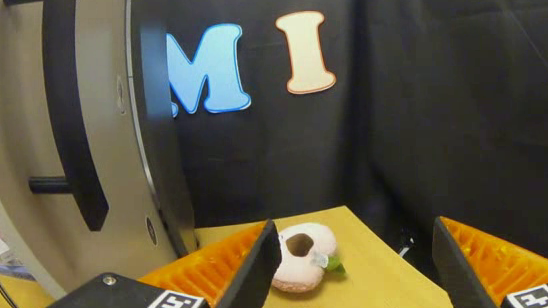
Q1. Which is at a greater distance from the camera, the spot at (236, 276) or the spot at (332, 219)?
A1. the spot at (332, 219)

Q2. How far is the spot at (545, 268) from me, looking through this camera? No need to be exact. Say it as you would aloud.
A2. eight centimetres

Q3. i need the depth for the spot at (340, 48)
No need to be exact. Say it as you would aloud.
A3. ninety-eight centimetres

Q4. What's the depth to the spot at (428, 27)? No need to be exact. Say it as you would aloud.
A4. seventy-eight centimetres

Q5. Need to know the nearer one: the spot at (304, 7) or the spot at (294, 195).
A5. the spot at (304, 7)

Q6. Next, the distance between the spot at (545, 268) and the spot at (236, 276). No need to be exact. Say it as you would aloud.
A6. eleven centimetres

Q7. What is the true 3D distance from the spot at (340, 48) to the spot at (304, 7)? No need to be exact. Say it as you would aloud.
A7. twenty centimetres

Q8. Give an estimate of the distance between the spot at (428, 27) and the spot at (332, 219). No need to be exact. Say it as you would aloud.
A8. seventy centimetres

